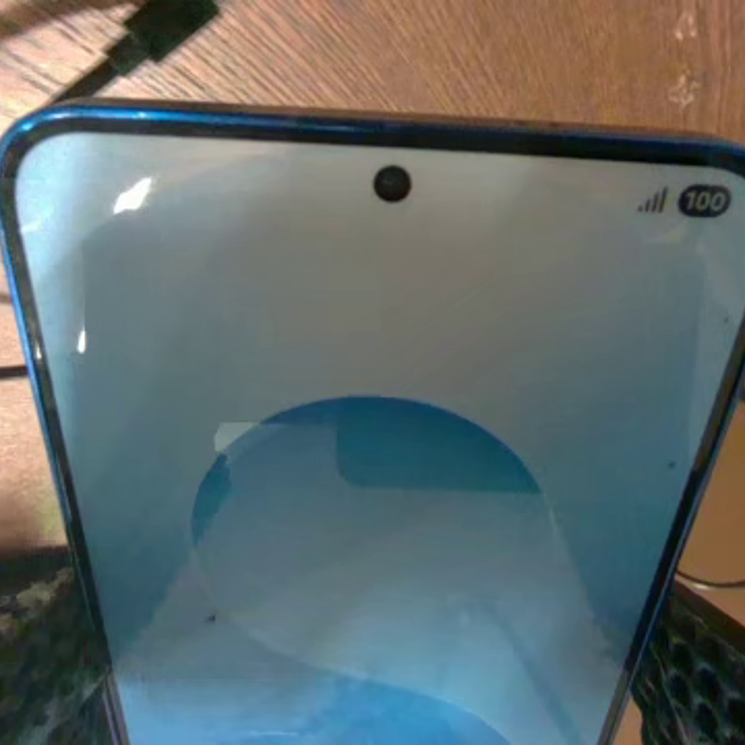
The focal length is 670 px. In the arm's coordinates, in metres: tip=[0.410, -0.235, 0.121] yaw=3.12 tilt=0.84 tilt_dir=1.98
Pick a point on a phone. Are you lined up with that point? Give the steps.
Phone: pixel (392, 330)
Spot straight below the gripper: (376, 611)
Gap right in the image: about 0.013 m
Gap up in the image: about 0.035 m
Image right, in the arm's axes = (cos(yaw), sin(yaw)) = (cos(3.12), sin(3.12)) = (-1.000, 0.022)
Image up, in the arm's axes = (-sin(yaw), cos(yaw)) = (-0.022, -1.000)
Move = gap right * image right + gap up * image up = 0.013 * (-1.000, 0.022) + 0.035 * (-0.022, -1.000) = (-0.014, -0.035) m
Target = tip + move = (0.410, -0.235) + (-0.014, -0.035) = (0.396, -0.270) m
Length of the move = sqrt((-0.014)^2 + (-0.035)^2) = 0.038 m
Lined up (within 0.02 m)? 0.038 >= 0.02, so no
